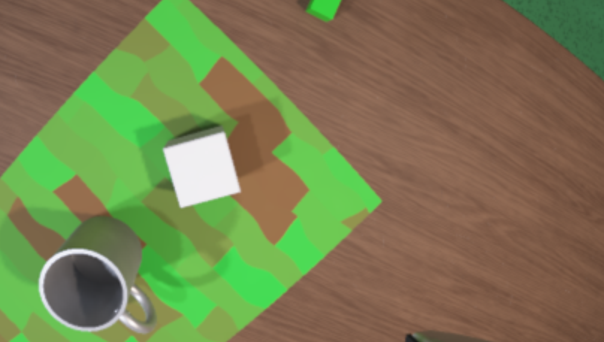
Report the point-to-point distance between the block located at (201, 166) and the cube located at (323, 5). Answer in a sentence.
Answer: The straight-line distance between the block located at (201, 166) and the cube located at (323, 5) is 17.2 cm.
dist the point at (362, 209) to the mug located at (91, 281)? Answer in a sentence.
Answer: The distance from the point at (362, 209) to the mug located at (91, 281) is 26.7 cm.
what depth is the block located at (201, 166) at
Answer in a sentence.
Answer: The range from the camera to the block located at (201, 166) is 37.9 cm.
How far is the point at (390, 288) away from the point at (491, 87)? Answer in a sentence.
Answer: The actual distance between the point at (390, 288) and the point at (491, 87) is close to 22.5 cm.
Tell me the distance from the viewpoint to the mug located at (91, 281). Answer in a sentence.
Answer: The distance from the camera to the mug located at (91, 281) comes out to 42.5 cm.
